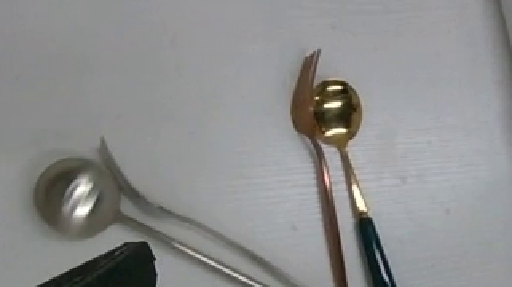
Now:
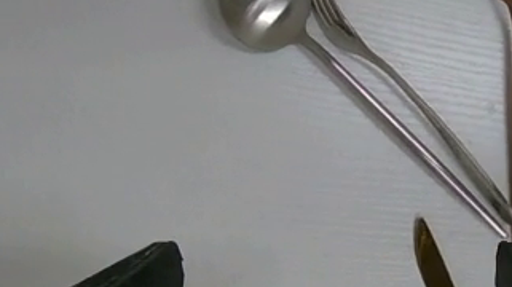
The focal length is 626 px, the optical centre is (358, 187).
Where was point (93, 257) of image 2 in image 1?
out of view
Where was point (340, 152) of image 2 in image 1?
out of view
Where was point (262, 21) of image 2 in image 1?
[78, 215]
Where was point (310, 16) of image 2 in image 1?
[122, 199]
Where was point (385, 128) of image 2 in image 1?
[207, 269]
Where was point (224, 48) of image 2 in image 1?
[55, 244]
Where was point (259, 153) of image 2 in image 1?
out of view
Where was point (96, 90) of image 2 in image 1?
out of view
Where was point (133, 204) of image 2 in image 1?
out of view
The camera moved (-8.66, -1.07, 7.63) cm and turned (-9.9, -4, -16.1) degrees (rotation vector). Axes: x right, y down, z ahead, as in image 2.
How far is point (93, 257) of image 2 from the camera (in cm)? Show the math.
In image 1: out of view, so can't triangulate
Estimated depth ≈ 31.6 cm
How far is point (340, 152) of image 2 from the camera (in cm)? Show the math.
In image 1: out of view, so can't triangulate
Estimated depth ≈ 33.9 cm
